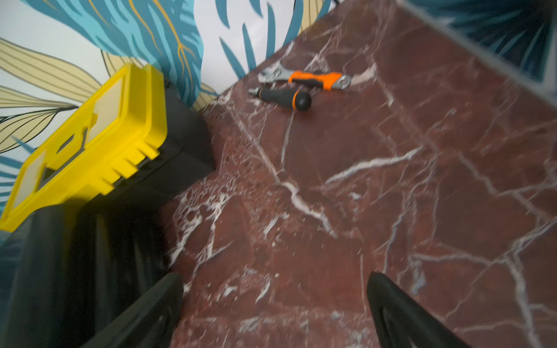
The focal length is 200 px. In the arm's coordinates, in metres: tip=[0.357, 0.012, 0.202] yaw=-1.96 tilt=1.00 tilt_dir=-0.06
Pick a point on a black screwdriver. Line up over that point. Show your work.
Black screwdriver: pixel (283, 97)
Going straight down, the gripper lands at: (339, 278)
Offset right in the image: about -0.056 m
Offset up in the image: about 0.273 m
Image right, in the arm's axes = (cos(yaw), sin(yaw)) = (cos(-1.96), sin(-1.96)) = (-0.379, -0.925)
Image up, in the arm's axes = (-sin(yaw), cos(yaw)) = (0.925, -0.379)
Move = offset right * image right + offset up * image up = -0.056 * (-0.379, -0.925) + 0.273 * (0.925, -0.379) = (0.274, -0.052) m
Target = tip + move = (0.357, 0.012) + (0.274, -0.052) = (0.631, -0.040) m
Distance to move = sqrt(0.274^2 + (-0.052)^2) = 0.279 m
Lined up to begin with (within 0.02 m)? 0.279 >= 0.02, so no
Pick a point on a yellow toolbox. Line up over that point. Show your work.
Yellow toolbox: pixel (90, 141)
Going straight down, the gripper lands at: (339, 278)
Offset right in the image: about -0.307 m
Offset up in the image: about 0.165 m
Image right, in the arm's axes = (cos(yaw), sin(yaw)) = (cos(-1.96), sin(-1.96)) = (-0.379, -0.925)
Image up, in the arm's axes = (-sin(yaw), cos(yaw)) = (0.925, -0.379)
Move = offset right * image right + offset up * image up = -0.307 * (-0.379, -0.925) + 0.165 * (0.925, -0.379) = (0.269, 0.221) m
Target = tip + move = (0.357, 0.012) + (0.269, 0.221) = (0.626, 0.233) m
Distance to move = sqrt(0.269^2 + 0.221^2) = 0.348 m
Lined up to begin with (within 0.02 m)? 0.348 >= 0.02, so no
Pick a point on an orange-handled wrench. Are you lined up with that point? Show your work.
Orange-handled wrench: pixel (303, 78)
Going straight down, the gripper lands at: (339, 278)
Offset right in the image: about -0.019 m
Offset up in the image: about 0.313 m
Image right, in the arm's axes = (cos(yaw), sin(yaw)) = (cos(-1.96), sin(-1.96)) = (-0.379, -0.925)
Image up, in the arm's axes = (-sin(yaw), cos(yaw)) = (0.925, -0.379)
Move = offset right * image right + offset up * image up = -0.019 * (-0.379, -0.925) + 0.313 * (0.925, -0.379) = (0.297, -0.101) m
Target = tip + move = (0.357, 0.012) + (0.297, -0.101) = (0.654, -0.089) m
Distance to move = sqrt(0.297^2 + (-0.101)^2) = 0.314 m
Lined up (within 0.02 m)? 0.314 >= 0.02, so no
